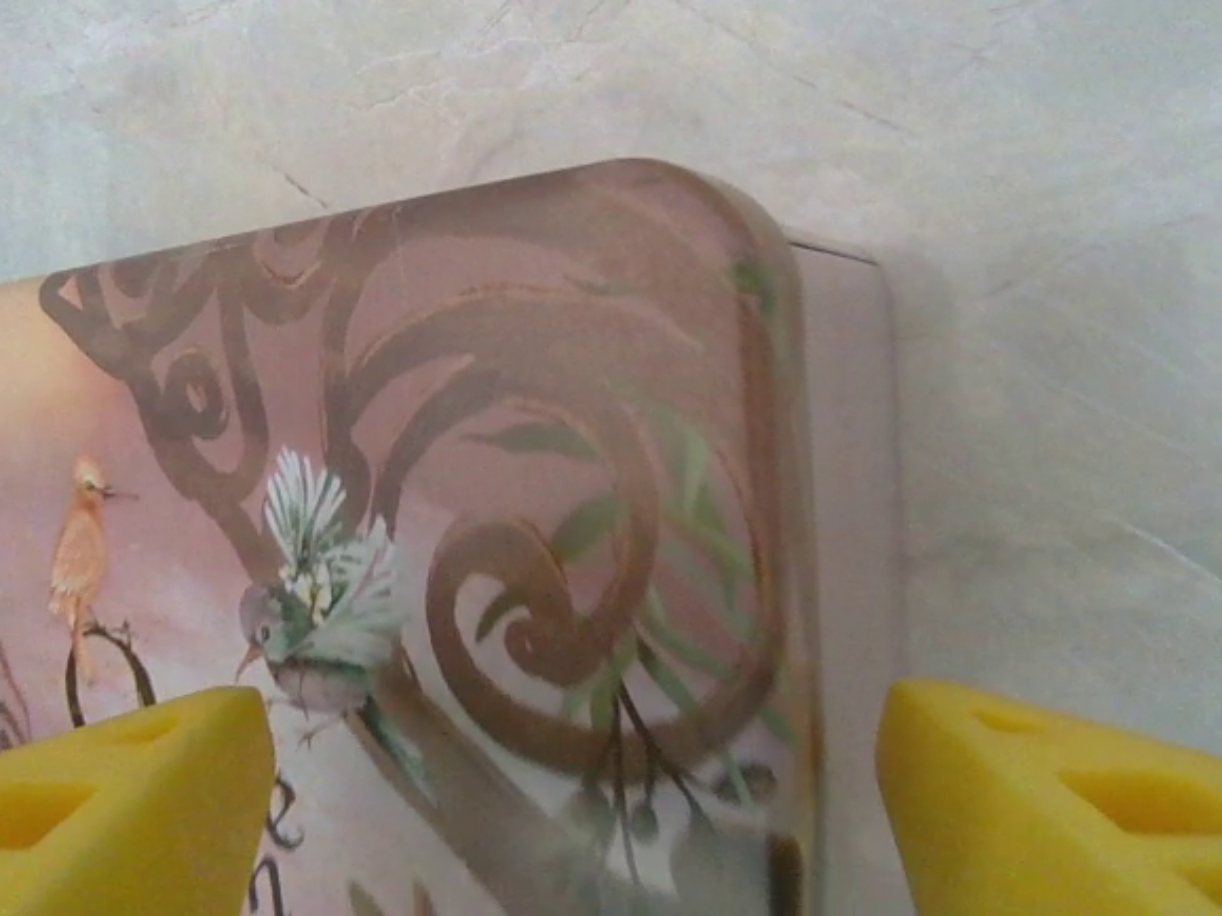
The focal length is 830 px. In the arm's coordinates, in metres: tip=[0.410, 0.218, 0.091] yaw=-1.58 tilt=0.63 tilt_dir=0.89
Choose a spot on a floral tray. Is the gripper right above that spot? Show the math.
Floral tray: pixel (452, 454)
Where the gripper would land: (571, 727)
Gap right in the image ≈ -0.009 m
Gap up in the image ≈ 0.031 m
Image right, in the arm's axes = (cos(yaw), sin(yaw)) = (cos(-1.58), sin(-1.58)) = (-0.009, -1.000)
Image up, in the arm's axes = (-sin(yaw), cos(yaw)) = (1.000, -0.009)
Move = gap right · image right + gap up · image up = -0.009 · (-0.009, -1.000) + 0.031 · (1.000, -0.009) = (0.031, 0.009) m
Target = tip + move = (0.410, 0.218) + (0.031, 0.009) = (0.441, 0.227) m
Distance to move = √(0.031² + 0.009²) = 0.032 m
Lined up (within 0.02 m)? 0.032 ≥ 0.02, so no
